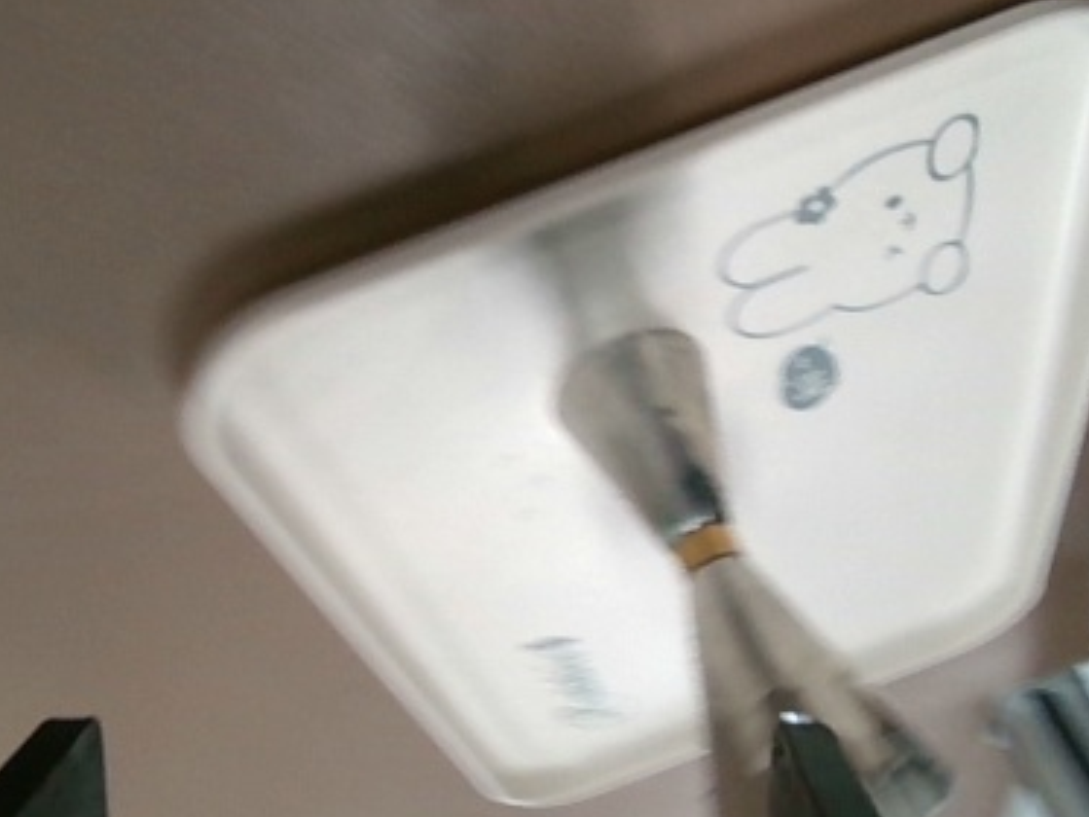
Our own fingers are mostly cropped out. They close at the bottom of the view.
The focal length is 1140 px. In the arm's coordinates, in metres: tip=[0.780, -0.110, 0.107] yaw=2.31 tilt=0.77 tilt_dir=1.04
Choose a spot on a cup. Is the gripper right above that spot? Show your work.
Cup: pixel (640, 418)
Where the gripper would land: (315, 316)
Error right in the image ≈ 0.071 m
Error up in the image ≈ -0.046 m
Image right, in the arm's axes = (cos(yaw), sin(yaw)) = (cos(2.31), sin(2.31)) = (-0.674, 0.739)
Image up, in the arm's axes = (-sin(yaw), cos(yaw)) = (-0.739, -0.674)
Move = error right × image right + error up × image up = 0.071 × (-0.674, 0.739) + (-0.046) × (-0.739, -0.674) = (-0.014, 0.083) m
New position = tip + move = (0.780, -0.110) + (-0.014, 0.083) = (0.766, -0.027) m
Length of the move = √((-0.014)² + 0.083²) = 0.084 m
Lined up (within 0.02 m)? 0.084 ≥ 0.02, so no
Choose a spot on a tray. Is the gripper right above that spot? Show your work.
Tray: pixel (410, 500)
Where the gripper would land: (315, 316)
Error right in the image ≈ 0.015 m
Error up in the image ≈ -0.077 m
Image right, in the arm's axes = (cos(yaw), sin(yaw)) = (cos(2.31), sin(2.31)) = (-0.674, 0.739)
Image up, in the arm's axes = (-sin(yaw), cos(yaw)) = (-0.739, -0.674)
Move = error right × image right + error up × image up = 0.015 × (-0.674, 0.739) + (-0.077) × (-0.739, -0.674) = (0.047, 0.063) m
New position = tip + move = (0.780, -0.110) + (0.047, 0.063) = (0.827, -0.047) m
Length of the move = √(0.047² + 0.063²) = 0.079 m
Lined up (within 0.02 m)? 0.079 ≥ 0.02, so no
